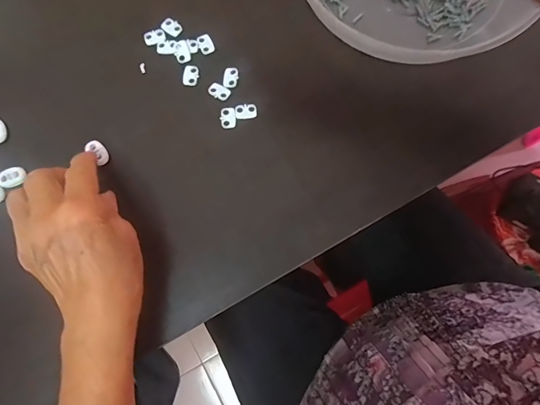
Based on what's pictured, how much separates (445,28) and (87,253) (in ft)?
1.150

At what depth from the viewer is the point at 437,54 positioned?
1.018 feet

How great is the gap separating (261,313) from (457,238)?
0.270 metres

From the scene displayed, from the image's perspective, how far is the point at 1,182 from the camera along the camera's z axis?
31.0 centimetres

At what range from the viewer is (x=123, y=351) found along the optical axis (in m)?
0.237

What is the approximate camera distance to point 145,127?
554mm

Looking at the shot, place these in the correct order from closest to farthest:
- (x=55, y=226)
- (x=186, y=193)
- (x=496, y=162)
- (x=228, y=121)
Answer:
(x=55, y=226) → (x=228, y=121) → (x=186, y=193) → (x=496, y=162)

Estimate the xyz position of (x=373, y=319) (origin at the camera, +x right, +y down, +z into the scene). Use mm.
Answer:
(116, 131, 420)

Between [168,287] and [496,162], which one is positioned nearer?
[168,287]

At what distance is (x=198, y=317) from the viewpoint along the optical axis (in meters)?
0.583

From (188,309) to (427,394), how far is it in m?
0.395

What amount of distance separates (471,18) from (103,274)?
0.374 m

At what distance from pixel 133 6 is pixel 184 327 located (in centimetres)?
44.5

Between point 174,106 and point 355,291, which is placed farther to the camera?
point 355,291

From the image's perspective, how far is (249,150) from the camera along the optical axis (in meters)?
0.612

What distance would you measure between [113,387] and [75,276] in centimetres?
7.2

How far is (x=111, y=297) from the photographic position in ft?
0.780

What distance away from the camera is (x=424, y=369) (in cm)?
30.1

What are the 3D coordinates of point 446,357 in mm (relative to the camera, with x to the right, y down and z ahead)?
(140, 123, 299)

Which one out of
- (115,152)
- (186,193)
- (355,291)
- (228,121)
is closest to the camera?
(228,121)

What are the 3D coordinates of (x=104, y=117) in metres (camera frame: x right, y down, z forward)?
(-0.229, -0.117, 0.520)

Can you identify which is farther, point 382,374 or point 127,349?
point 382,374

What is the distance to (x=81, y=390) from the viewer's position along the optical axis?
9.11 inches
